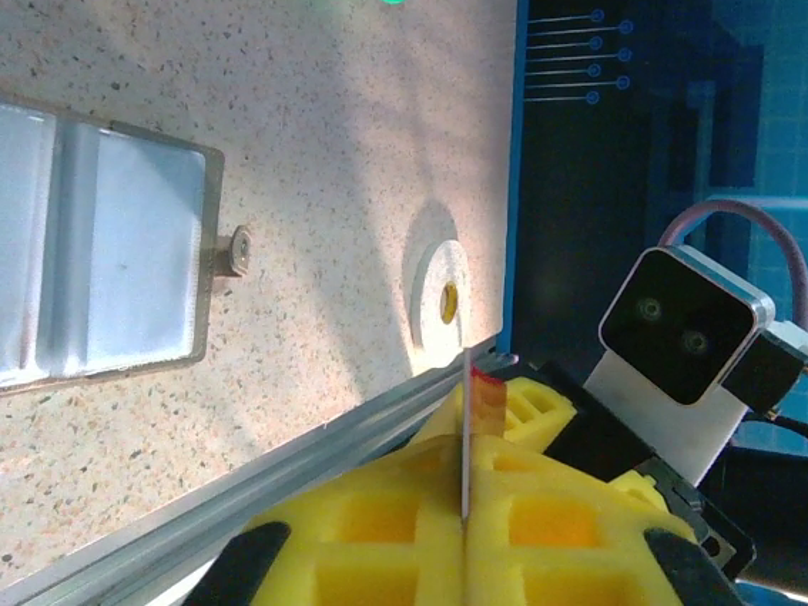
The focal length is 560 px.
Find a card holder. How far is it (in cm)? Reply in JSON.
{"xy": [100, 257], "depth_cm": 21.4}
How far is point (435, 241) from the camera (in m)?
0.522
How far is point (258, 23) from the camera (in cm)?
29.6
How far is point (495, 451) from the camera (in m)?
0.083
